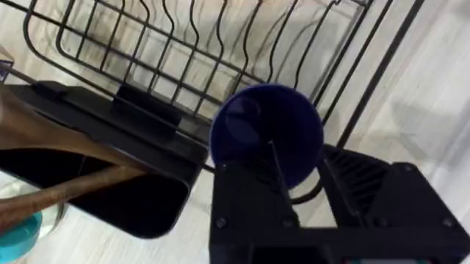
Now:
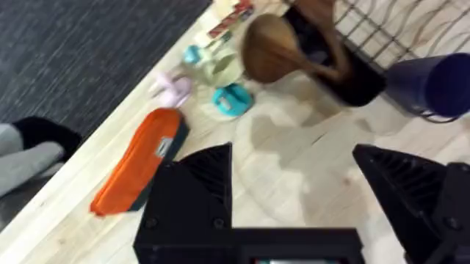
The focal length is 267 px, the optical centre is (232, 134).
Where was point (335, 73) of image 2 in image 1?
[121, 172]
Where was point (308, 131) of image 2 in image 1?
hidden
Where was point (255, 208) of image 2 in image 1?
out of view
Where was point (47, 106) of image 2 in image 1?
out of view
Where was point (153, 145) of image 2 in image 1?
out of view
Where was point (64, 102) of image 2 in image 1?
out of view
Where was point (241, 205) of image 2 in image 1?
out of view
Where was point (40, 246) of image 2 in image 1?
out of view
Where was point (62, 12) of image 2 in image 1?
out of view
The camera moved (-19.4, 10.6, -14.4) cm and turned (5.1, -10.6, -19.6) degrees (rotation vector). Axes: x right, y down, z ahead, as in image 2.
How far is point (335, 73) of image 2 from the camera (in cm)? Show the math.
Same point in image 1: (121, 172)
Lens distortion: small
Corrected for the turn = (121, 172) rotated by (-5.1, 10.6, 19.6) degrees = (164, 164)
Disparity in x = 164 - 335 = -171 px
Pixels from centre = 164 - 232 = -68 px
Depth = (focal length * move right - pixels from centre * move ahead) / disparity = (267 * (-19.4) - (-68) * (-14.4)) / (-171) = (-5179.8 - 979.2) / (-171) = -6159 / (-171) = 36.0 cm
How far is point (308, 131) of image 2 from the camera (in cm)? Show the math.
Same point in image 1: hidden, so can't triangulate
Depth by eye ~ 46.5 cm
